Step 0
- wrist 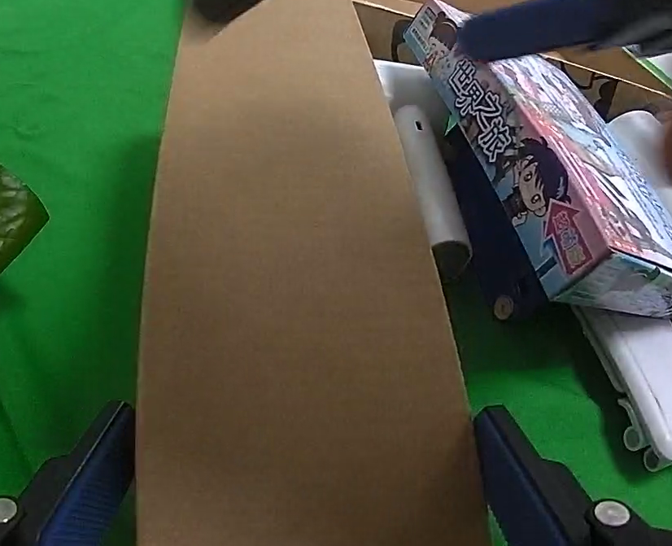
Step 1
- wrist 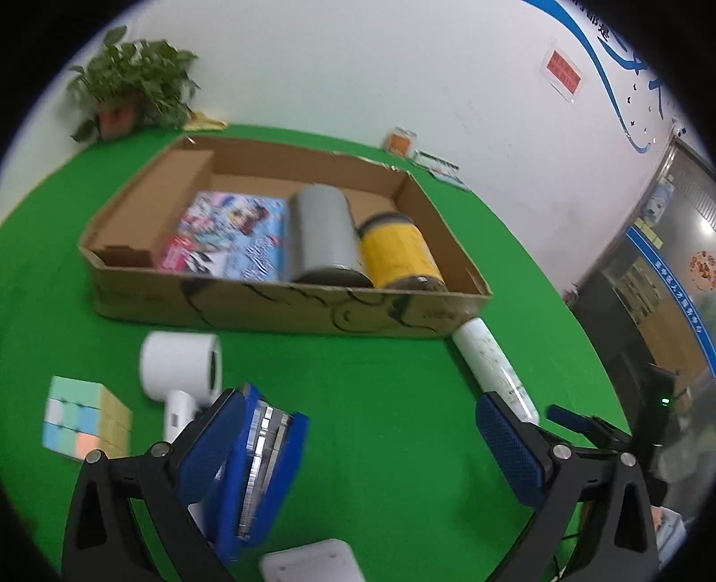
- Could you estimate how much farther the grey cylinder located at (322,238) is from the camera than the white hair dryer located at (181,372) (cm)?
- 8.1 cm
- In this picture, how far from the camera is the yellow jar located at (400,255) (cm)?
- 24.9 cm
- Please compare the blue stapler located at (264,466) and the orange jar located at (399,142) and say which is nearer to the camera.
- The blue stapler
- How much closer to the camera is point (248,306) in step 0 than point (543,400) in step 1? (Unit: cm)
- 18.8 cm
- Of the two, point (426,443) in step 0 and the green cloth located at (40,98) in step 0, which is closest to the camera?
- Point (426,443) in step 0
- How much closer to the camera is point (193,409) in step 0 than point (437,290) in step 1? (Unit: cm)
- 15.1 cm
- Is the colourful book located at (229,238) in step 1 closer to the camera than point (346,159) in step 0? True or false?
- False
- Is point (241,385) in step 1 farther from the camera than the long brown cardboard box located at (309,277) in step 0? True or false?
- True
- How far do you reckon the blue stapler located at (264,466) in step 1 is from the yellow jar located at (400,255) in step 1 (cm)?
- 20.6 cm
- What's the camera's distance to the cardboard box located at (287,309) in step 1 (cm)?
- 22.6 cm
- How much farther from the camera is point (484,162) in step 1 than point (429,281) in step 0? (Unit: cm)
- 79.5 cm
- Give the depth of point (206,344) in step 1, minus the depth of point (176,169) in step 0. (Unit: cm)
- 4.2 cm
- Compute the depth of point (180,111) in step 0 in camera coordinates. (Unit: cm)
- 13.9 cm
